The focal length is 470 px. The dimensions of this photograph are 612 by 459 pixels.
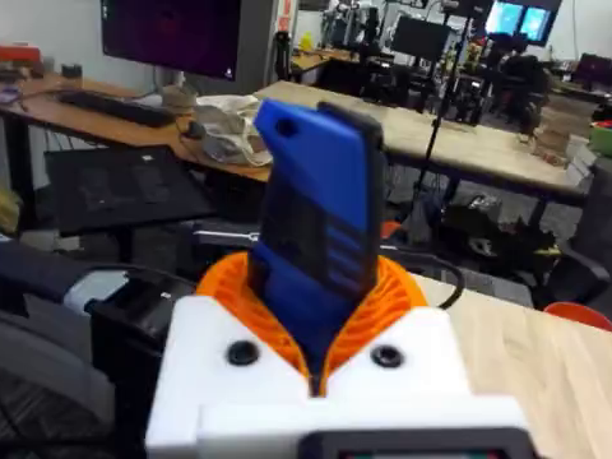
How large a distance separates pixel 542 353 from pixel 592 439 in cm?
16.0

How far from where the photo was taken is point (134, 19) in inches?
67.75

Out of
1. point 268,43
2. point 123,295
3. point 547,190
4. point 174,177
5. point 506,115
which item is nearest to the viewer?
point 123,295

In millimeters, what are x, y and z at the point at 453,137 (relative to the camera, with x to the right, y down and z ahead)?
(717, -452, 2269)

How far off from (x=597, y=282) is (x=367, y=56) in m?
2.924

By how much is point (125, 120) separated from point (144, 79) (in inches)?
49.66

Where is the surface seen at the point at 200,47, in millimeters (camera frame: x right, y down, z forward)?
(-376, -651, 1656)

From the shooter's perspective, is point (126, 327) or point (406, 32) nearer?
point (126, 327)

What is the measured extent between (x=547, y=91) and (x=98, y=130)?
2.013 m

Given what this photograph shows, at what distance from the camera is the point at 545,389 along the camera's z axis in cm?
67.1

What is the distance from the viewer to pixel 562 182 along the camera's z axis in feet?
6.148

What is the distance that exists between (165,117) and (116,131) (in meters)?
0.178

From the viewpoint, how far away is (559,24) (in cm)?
530.3

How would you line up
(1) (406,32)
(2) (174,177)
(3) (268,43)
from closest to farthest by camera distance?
(2) (174,177)
(3) (268,43)
(1) (406,32)

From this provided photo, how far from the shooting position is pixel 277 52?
319.6 centimetres

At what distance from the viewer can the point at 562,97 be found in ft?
6.897

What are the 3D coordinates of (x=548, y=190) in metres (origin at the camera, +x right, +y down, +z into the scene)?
(0.954, -0.154, 1.834)

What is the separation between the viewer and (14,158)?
2076 millimetres

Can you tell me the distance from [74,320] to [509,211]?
2685mm

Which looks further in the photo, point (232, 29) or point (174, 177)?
point (232, 29)

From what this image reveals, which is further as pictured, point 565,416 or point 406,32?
point 406,32

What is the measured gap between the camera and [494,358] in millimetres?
709

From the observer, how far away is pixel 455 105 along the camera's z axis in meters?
2.654
